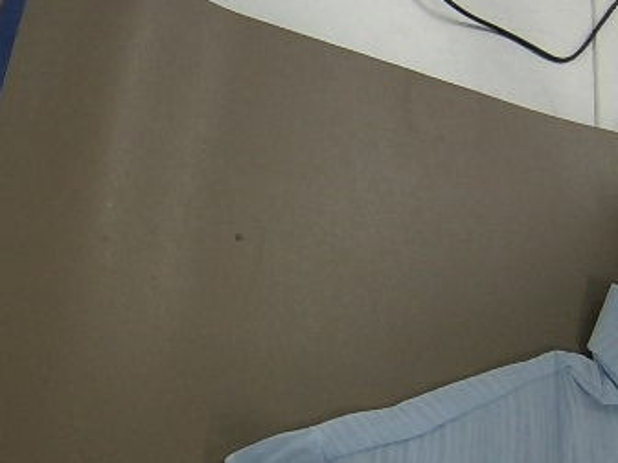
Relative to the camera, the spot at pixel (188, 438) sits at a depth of 339mm.
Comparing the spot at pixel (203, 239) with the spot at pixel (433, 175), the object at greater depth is the spot at pixel (433, 175).
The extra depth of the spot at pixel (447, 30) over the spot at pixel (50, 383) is 299mm.
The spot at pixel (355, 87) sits 435mm from the camera.
